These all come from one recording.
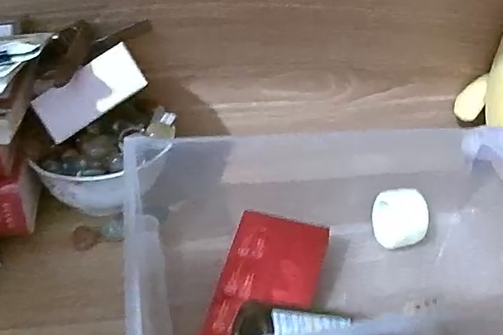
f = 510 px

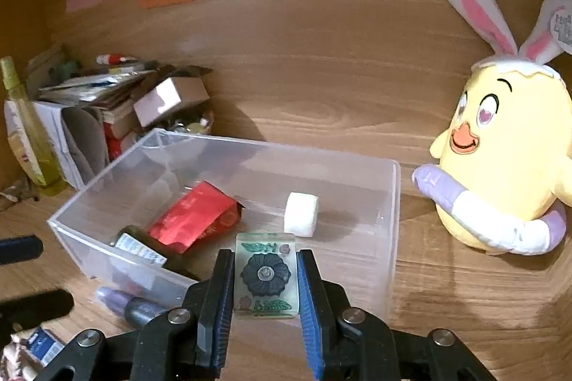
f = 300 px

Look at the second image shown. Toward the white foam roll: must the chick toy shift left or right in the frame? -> left
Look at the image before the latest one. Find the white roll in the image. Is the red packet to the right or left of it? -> left
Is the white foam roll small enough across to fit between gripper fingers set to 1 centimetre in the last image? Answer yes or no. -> no
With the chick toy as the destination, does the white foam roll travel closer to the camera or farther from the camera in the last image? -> closer
